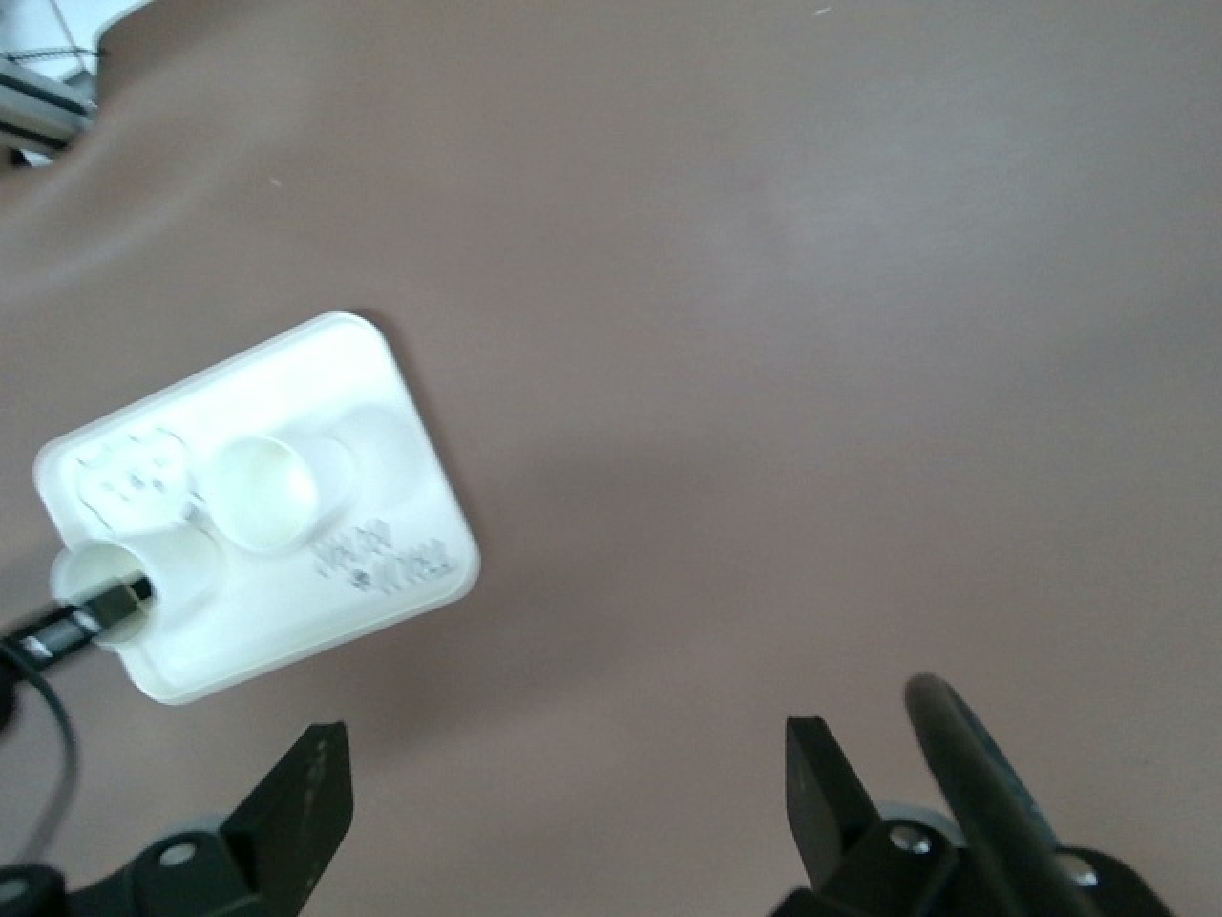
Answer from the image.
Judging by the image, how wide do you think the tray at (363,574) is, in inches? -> 11.0 inches.
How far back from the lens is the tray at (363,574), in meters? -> 0.552 meters.
